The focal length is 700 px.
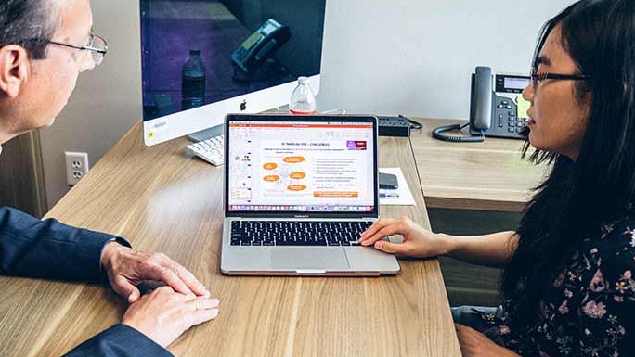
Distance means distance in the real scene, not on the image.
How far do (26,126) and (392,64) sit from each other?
1.41 m

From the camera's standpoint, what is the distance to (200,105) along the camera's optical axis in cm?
178

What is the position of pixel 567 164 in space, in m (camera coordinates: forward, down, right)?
(1.40, -0.03, 0.48)

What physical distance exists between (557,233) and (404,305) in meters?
0.30

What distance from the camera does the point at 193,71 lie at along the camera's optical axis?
5.70 feet

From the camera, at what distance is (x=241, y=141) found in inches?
56.8

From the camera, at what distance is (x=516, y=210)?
68.7 inches

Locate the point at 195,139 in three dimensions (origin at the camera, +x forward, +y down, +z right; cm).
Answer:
(191, -11, -33)

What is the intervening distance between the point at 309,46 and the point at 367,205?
70 centimetres

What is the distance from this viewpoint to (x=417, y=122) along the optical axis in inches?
86.7

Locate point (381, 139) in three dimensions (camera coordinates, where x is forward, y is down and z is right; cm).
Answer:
(202, -11, 18)

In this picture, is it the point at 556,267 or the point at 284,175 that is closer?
the point at 556,267

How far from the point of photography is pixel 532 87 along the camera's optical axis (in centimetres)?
135

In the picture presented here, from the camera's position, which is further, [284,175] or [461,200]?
[461,200]

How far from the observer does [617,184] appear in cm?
116

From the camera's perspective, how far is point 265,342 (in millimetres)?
1103

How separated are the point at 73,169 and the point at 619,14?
6.21 feet

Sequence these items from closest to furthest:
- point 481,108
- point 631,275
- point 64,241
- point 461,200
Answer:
point 631,275 → point 64,241 → point 461,200 → point 481,108

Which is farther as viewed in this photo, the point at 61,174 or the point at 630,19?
the point at 61,174

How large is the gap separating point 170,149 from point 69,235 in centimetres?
63

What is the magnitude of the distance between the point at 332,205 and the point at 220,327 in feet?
1.37

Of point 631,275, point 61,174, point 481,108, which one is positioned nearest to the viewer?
point 631,275

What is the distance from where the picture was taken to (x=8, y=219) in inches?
51.1
